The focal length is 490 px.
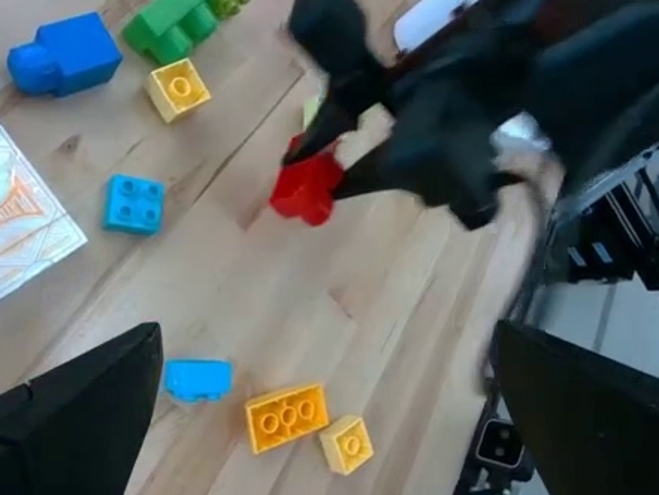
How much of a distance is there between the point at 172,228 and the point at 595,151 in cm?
25.0

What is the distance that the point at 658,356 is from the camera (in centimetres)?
296.5

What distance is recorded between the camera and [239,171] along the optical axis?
14.55 inches

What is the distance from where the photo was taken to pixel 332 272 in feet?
1.35

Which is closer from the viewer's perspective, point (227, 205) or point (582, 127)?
point (582, 127)

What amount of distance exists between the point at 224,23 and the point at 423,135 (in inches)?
8.63

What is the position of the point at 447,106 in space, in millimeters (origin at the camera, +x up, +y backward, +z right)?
(73, -260, 61)

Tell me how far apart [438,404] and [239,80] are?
345mm

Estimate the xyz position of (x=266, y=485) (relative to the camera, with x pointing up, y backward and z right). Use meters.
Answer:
(-0.173, -0.345, -0.046)

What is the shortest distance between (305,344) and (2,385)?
210 millimetres

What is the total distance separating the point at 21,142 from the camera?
0.28 metres

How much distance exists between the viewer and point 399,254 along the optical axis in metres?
0.47

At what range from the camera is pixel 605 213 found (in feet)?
2.45

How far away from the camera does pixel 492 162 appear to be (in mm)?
273

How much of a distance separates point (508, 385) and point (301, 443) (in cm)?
29.9

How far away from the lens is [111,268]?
29.8 cm

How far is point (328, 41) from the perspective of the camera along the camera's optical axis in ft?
0.85

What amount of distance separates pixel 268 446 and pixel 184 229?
0.527 ft

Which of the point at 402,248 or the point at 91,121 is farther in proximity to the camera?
the point at 402,248

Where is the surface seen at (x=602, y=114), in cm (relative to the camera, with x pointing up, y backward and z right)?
(5.3, -20.2, 10.8)

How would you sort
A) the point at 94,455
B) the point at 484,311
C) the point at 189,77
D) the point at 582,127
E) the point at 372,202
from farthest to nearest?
the point at 484,311 → the point at 372,202 → the point at 189,77 → the point at 582,127 → the point at 94,455

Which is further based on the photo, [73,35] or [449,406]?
[449,406]

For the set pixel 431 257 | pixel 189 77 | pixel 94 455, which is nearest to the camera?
pixel 94 455
